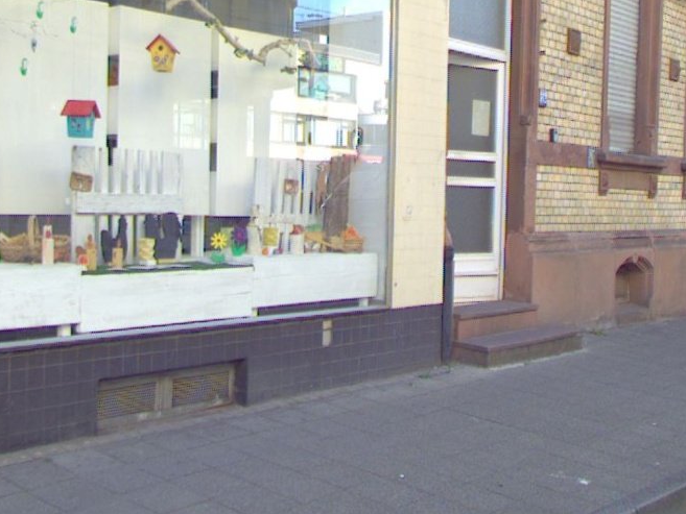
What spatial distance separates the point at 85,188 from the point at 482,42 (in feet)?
14.3

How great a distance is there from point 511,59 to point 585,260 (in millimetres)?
2053

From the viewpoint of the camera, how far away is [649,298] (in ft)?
37.5

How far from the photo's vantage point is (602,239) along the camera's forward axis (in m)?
10.5

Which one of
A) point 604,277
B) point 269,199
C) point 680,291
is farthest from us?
point 680,291

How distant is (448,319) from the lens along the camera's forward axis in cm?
800

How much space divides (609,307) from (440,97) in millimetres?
3665

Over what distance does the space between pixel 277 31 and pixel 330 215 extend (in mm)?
1329

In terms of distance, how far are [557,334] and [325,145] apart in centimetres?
265

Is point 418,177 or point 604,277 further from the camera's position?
point 604,277

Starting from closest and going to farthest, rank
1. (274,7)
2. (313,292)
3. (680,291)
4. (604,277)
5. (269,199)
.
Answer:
(313,292) → (269,199) → (274,7) → (604,277) → (680,291)

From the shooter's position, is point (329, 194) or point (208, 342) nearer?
point (208, 342)

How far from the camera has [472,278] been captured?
30.3ft

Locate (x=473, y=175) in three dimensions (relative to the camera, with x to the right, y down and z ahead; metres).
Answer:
(1.14, -0.70, 9.20)

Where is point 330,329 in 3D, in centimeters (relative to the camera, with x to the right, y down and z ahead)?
(-9, 47, 696)

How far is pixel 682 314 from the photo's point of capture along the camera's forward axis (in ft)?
38.7

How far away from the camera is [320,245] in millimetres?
7289

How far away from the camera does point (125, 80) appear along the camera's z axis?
6359 millimetres

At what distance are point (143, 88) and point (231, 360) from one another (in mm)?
1736

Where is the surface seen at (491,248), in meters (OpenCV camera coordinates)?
(1.32, -0.08, 9.38)

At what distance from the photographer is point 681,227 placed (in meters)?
12.0

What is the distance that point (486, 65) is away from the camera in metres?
9.36

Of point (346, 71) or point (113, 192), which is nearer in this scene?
point (113, 192)
